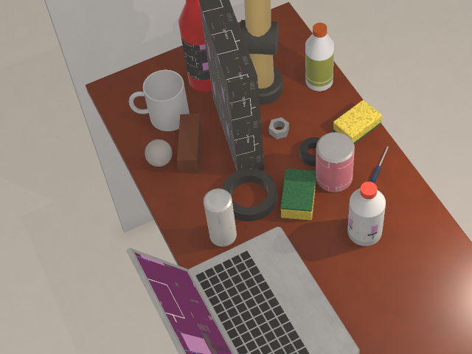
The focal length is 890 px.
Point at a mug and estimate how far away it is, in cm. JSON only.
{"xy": [163, 90], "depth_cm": 192.6}
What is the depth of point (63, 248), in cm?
273.7
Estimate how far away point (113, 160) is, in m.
2.460
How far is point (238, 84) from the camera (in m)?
1.598
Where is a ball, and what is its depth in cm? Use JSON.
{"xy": [158, 153], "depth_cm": 181.7}
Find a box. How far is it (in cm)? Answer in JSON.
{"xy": [233, 83], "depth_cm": 159.3}
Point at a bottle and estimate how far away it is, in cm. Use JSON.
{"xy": [366, 214], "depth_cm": 163.1}
